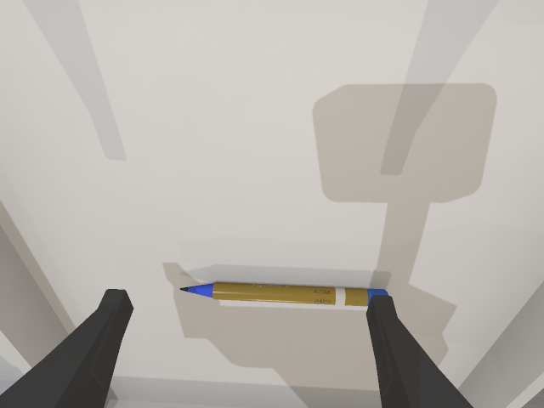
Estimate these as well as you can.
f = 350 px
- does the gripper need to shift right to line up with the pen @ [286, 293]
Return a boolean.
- True
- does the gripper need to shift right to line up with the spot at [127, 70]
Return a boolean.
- False
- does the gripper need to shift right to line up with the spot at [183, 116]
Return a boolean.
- False
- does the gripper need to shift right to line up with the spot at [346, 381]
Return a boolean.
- True
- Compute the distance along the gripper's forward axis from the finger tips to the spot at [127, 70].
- Approx. 1.2 inches.
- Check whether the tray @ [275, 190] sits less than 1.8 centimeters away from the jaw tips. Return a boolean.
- False
